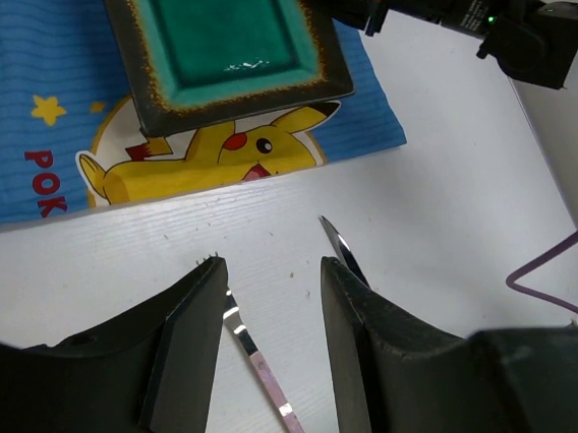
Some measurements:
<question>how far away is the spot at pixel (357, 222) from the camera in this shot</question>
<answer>The camera is 18.4 inches from the spot at pixel (357, 222).</answer>
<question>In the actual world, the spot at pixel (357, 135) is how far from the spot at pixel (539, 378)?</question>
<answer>19.4 inches</answer>
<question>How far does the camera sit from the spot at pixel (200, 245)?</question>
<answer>About 14.6 inches.</answer>
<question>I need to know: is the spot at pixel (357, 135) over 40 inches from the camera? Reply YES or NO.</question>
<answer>NO</answer>
